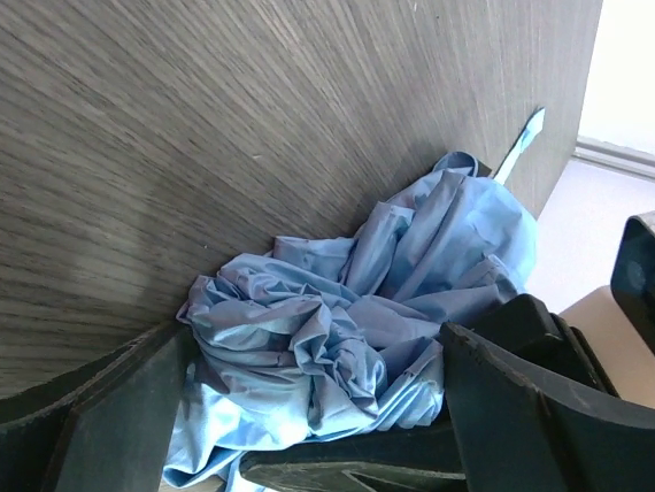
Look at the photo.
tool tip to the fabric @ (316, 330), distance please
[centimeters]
1.6
